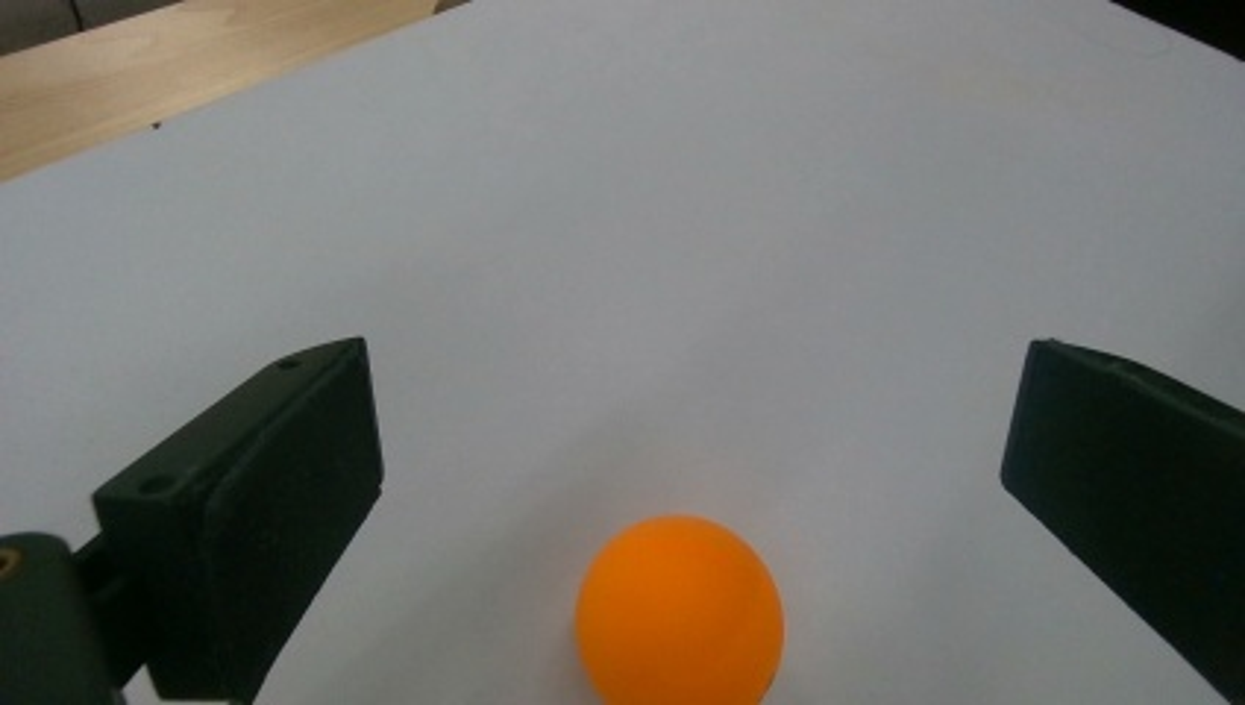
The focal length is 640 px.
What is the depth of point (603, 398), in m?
0.17
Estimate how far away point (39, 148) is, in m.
0.23
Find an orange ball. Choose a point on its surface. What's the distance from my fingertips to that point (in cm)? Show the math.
Where the fingertips would meet: at (679, 364), depth ≈ 11.2 cm
Orange ball: at (676, 609), depth ≈ 11.0 cm
Ahead = object depth - fingertip depth = 11.0 - 11.2 = -0.2 cm
Right of the fingertips ≈ 0.0 cm
Down from the fingertips ≈ 4.3 cm
Total distance = sqrt(ahead^2 + right^2 + down^2) = sqrt((-0.2)^2 + 0.0^2 + 4.3^2) = 4.3 cm
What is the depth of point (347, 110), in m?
0.22
